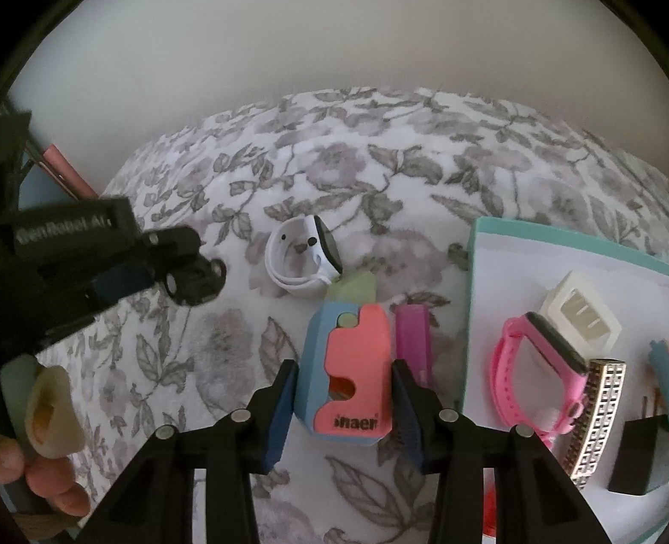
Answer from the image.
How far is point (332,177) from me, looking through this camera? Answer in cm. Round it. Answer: 22 centimetres
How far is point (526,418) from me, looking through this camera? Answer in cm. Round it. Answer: 9 centimetres
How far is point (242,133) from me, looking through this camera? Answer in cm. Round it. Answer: 33 centimetres
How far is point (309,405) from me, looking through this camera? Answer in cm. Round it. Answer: 9 centimetres
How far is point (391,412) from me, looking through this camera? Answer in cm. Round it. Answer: 9 centimetres
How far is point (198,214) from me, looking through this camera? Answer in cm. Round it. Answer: 25 centimetres
